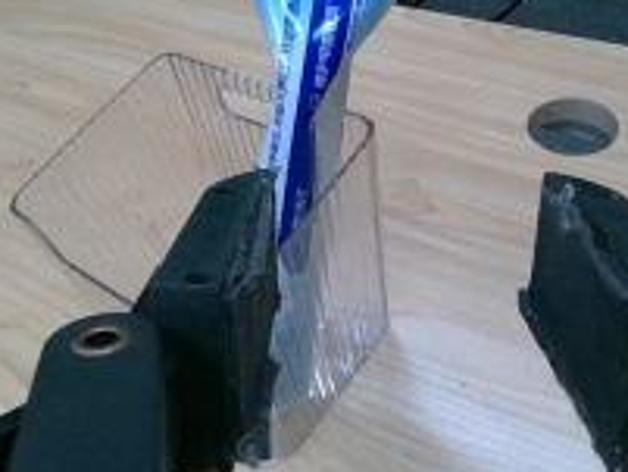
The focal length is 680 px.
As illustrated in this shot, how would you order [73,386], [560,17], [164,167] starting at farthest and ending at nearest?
[560,17], [164,167], [73,386]

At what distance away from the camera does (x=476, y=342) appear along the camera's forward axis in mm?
298

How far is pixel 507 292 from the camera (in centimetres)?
31.1

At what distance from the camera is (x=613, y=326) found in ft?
0.26

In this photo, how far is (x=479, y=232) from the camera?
337mm

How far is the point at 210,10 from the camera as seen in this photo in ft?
1.74

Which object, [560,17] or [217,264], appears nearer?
[217,264]

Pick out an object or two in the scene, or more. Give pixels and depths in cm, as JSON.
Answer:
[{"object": "ribbed holder", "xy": [160, 164], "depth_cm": 30.1}, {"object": "tube", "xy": [317, 48], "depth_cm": 18.7}]

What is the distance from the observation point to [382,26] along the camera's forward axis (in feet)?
1.55

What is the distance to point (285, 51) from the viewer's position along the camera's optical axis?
18.9 cm

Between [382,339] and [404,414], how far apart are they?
0.124ft

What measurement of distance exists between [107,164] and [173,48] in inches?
9.82

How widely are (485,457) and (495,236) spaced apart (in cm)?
11.2

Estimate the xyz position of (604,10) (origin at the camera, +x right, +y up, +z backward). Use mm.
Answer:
(665, 514, -1491)

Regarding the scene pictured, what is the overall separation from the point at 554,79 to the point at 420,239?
0.15 m

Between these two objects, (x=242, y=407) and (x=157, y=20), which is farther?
(x=157, y=20)

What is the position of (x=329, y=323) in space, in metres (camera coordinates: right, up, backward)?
(0.006, -0.032, -0.255)

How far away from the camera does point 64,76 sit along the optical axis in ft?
1.66
